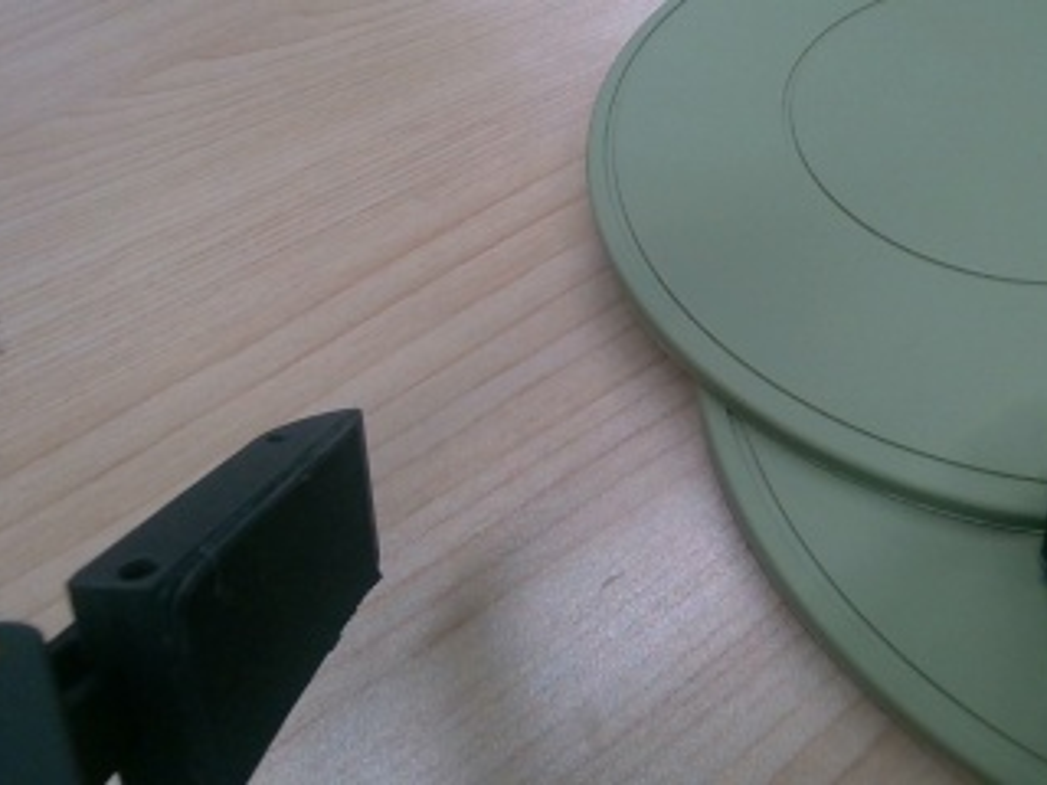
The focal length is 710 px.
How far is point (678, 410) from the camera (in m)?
0.128
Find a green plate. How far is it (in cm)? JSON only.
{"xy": [914, 583], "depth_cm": 9.8}
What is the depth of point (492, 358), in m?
0.137
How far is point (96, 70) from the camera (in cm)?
19.4
